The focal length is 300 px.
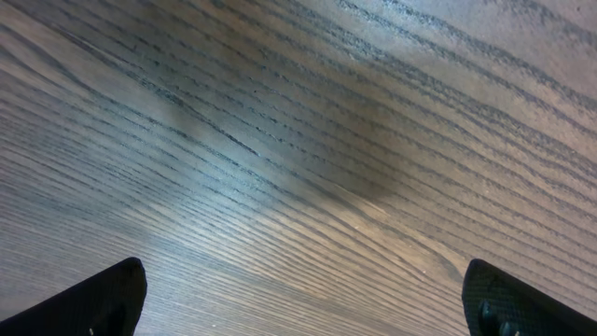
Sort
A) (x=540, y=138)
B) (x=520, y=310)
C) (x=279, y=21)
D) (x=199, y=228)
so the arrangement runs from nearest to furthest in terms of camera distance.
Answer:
(x=520, y=310) < (x=279, y=21) < (x=540, y=138) < (x=199, y=228)

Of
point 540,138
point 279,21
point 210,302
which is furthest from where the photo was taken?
point 210,302

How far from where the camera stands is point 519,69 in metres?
0.103

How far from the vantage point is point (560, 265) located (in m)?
0.170

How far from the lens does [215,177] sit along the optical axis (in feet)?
0.417

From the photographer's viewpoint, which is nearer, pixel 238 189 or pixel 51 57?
pixel 51 57

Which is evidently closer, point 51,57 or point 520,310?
point 520,310

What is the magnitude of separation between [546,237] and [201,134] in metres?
0.176

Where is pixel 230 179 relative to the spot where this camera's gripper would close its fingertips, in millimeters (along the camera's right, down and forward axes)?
(-28, -29, 33)

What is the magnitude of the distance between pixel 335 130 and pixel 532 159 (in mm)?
85

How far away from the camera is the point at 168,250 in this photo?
0.503 ft

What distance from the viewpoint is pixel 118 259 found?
0.156 m

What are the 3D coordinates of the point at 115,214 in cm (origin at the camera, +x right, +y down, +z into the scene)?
(-8.5, 2.1, 13.8)

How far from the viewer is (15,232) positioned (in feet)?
0.470

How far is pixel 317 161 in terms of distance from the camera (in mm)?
124

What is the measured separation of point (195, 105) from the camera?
108mm

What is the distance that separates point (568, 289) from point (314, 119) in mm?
198

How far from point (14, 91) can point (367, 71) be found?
0.121m

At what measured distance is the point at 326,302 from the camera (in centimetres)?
18.5

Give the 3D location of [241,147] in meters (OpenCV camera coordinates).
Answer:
(-0.023, -0.008, 0.119)

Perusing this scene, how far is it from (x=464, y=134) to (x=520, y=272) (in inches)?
4.33

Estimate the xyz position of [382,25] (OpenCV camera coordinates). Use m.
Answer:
(0.026, -0.045, 0.094)

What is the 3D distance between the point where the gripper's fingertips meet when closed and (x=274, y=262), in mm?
69

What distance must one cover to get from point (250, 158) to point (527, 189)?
0.124m

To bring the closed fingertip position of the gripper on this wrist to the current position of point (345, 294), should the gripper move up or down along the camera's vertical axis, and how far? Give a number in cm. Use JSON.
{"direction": "down", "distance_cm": 4.1}

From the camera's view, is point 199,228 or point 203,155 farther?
point 199,228

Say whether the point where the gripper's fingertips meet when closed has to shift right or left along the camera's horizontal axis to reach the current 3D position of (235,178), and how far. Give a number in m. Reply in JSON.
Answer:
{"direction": "left", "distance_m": 0.026}
